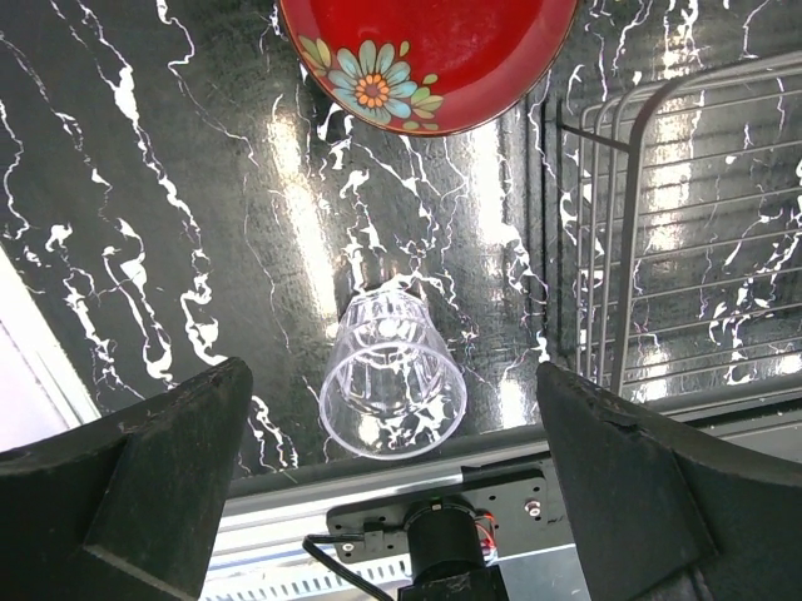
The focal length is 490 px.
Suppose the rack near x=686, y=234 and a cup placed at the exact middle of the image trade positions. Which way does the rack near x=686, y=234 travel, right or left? Left
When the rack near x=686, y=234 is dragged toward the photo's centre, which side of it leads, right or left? Left
